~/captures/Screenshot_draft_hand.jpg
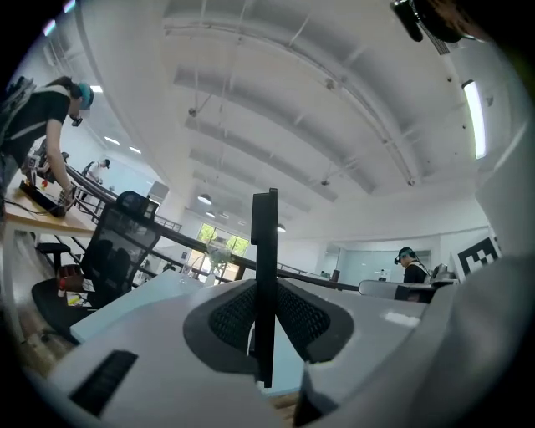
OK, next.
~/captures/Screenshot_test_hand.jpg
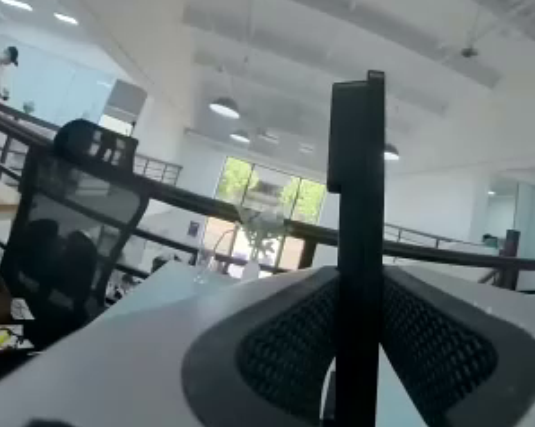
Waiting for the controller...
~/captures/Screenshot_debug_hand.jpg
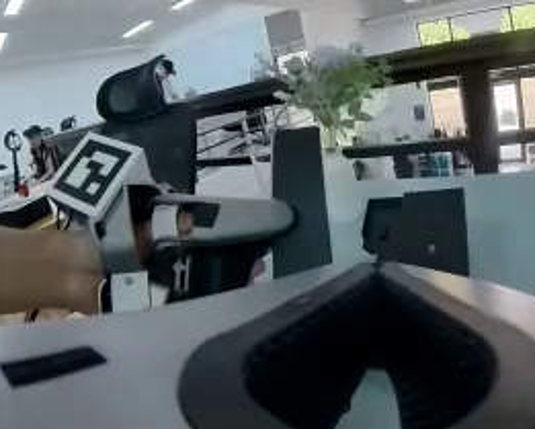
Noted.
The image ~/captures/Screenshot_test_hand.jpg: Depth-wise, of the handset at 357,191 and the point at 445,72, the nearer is the handset at 357,191.
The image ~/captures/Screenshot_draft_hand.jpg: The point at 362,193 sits 11 feet from the camera.
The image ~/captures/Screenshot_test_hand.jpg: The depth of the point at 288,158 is 25 feet.
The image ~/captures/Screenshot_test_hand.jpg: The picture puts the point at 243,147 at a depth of 25 feet.
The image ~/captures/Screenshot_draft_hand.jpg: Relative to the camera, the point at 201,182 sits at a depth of 19 feet.
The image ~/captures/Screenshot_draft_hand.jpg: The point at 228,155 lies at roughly 14 feet from the camera.
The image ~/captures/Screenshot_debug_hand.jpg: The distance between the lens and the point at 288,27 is 18 feet.
